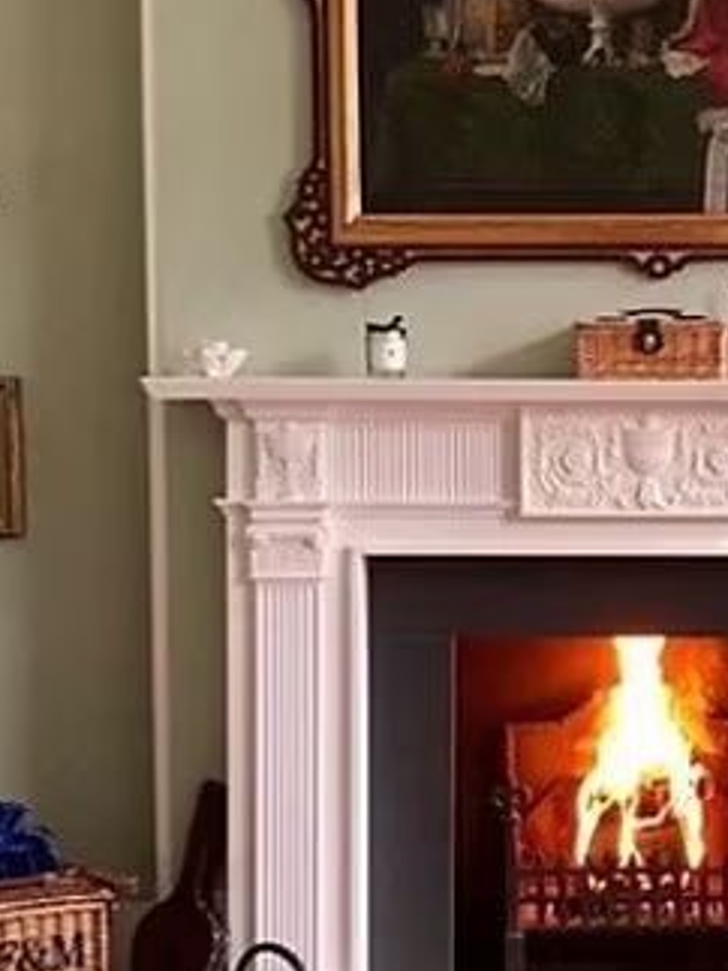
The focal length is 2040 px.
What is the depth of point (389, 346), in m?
4.270
